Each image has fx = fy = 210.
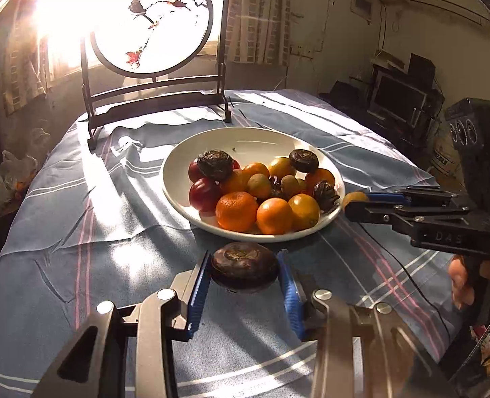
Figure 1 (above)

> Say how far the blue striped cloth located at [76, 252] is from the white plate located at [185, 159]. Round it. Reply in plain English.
approx 21 centimetres
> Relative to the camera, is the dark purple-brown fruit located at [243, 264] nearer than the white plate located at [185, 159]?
yep
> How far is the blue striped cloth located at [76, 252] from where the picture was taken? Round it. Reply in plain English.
18 centimetres or so.
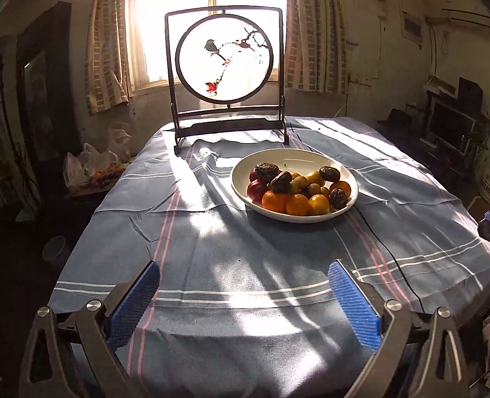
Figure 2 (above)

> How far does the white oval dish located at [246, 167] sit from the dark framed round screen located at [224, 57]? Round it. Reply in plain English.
Roughly 37 centimetres in a straight line.
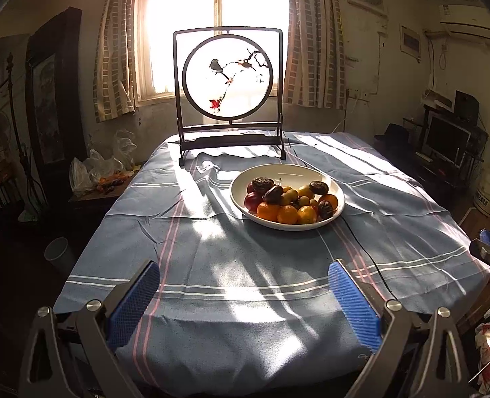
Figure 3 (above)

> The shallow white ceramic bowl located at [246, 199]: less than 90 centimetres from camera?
yep
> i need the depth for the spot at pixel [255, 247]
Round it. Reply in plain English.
35 centimetres, roughly.
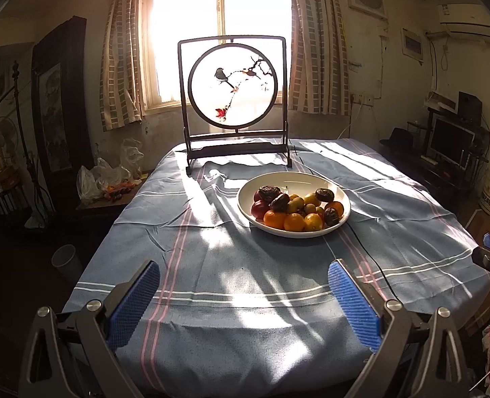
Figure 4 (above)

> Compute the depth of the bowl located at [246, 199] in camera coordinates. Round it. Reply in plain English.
About 48 centimetres.
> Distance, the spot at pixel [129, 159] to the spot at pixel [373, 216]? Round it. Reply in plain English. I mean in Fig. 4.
My estimate is 136 centimetres.
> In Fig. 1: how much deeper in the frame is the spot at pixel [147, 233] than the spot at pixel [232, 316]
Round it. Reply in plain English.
Approximately 5 centimetres.
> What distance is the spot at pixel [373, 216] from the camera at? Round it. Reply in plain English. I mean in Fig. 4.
Approximately 43 centimetres.
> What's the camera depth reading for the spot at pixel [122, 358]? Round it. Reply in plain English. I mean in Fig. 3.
I'd say 17 centimetres.
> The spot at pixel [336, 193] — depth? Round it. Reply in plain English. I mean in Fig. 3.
Roughly 45 centimetres.
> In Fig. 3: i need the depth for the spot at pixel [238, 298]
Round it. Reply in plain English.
27 centimetres or so.
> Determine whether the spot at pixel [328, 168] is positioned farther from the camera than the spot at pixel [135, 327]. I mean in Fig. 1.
yep
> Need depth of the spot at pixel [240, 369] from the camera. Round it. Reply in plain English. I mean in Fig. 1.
Close to 13 centimetres.
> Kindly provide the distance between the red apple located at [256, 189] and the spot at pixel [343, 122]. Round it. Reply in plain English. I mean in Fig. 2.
It comes to 72 centimetres.
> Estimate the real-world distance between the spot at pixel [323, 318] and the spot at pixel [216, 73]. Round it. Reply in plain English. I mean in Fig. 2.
Roughly 65 centimetres in a straight line.
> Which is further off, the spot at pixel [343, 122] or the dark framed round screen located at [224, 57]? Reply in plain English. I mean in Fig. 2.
That's the spot at pixel [343, 122].
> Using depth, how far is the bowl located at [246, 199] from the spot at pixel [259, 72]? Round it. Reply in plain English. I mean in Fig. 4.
Approximately 45 centimetres.
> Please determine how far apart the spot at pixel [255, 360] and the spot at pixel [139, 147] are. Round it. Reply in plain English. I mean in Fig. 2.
Roughly 148 centimetres in a straight line.
